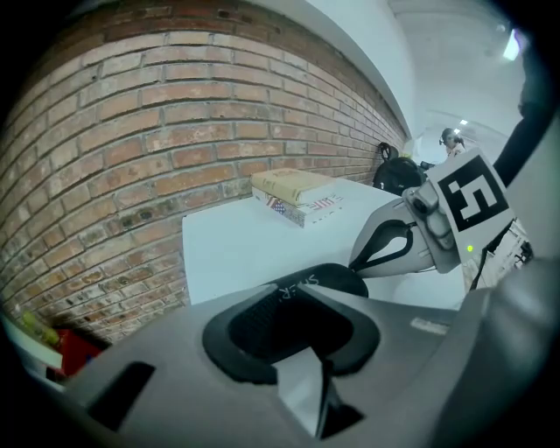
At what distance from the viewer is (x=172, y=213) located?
12.37 inches

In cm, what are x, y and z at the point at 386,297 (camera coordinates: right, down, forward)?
(14.7, 11.0, 14.5)

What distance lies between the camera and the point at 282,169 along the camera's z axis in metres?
0.46

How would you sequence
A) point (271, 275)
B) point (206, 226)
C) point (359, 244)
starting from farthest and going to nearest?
point (206, 226)
point (271, 275)
point (359, 244)

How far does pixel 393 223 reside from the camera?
0.14 m

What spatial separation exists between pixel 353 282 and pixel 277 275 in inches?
4.21

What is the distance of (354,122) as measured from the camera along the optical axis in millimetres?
637

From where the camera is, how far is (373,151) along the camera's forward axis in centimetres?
94.0

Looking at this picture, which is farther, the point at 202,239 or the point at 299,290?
the point at 202,239

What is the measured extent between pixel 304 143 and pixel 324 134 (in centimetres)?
14.2

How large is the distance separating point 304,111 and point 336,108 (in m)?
0.23

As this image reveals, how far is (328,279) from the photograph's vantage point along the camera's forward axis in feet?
0.41

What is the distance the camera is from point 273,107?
1.168 feet

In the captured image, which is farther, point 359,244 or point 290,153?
point 290,153

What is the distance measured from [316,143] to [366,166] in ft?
2.23

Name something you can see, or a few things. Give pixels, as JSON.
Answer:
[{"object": "brick wall", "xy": [132, 131]}]

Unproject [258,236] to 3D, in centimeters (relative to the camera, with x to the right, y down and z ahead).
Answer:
(-5.1, 3.1, 26.6)

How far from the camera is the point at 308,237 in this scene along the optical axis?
264 millimetres
